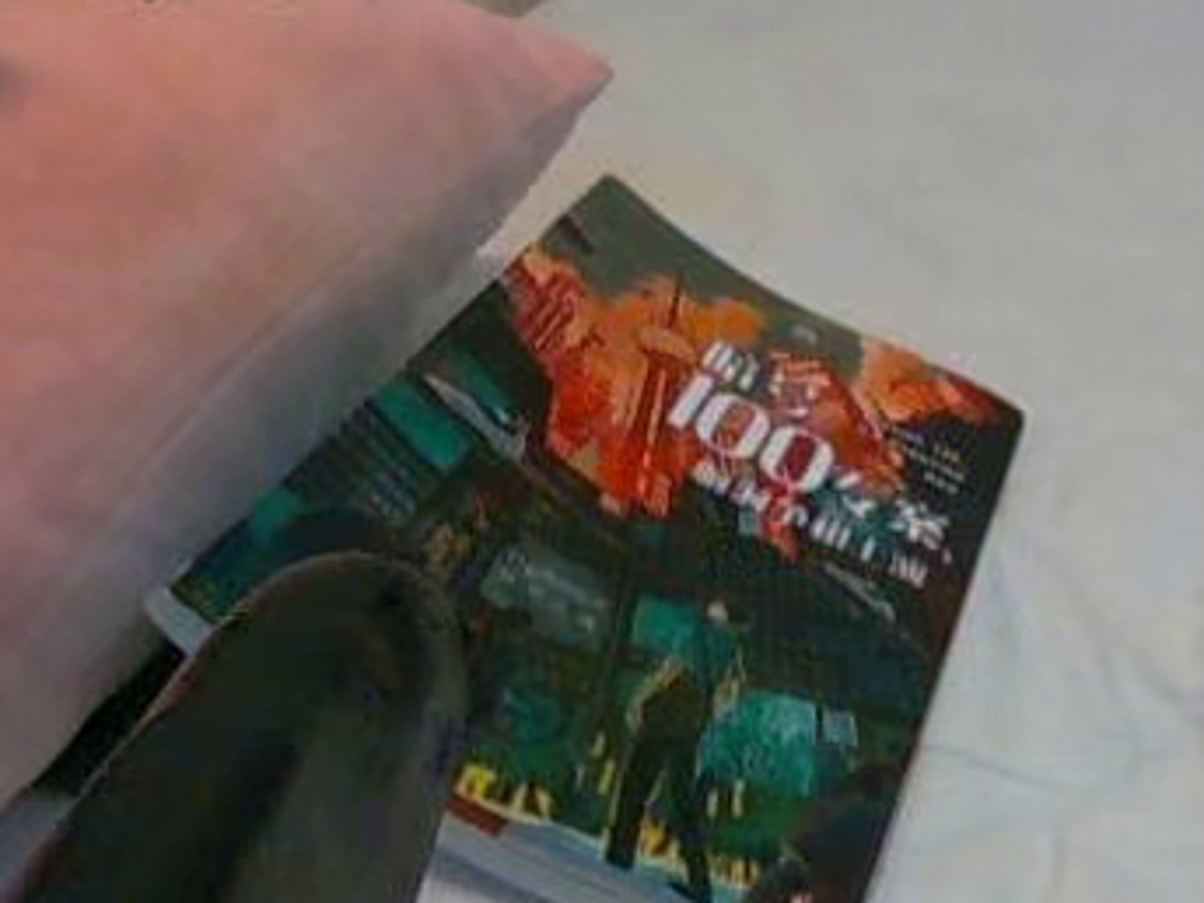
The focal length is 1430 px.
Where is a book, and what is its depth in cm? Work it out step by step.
Position in the image: (694, 505)
Opposite edges: (351, 417), (915, 735)
Size in the image = √((915 - 351)² + (735 - 417)²) = 647 px
Actual size ≈ 14.4 cm
Depth = focal length · actual size / size in the image = 1430 · 14.4 / 647 = 31.8 cm
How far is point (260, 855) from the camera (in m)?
0.07
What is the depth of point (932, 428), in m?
0.41
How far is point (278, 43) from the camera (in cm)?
36.4
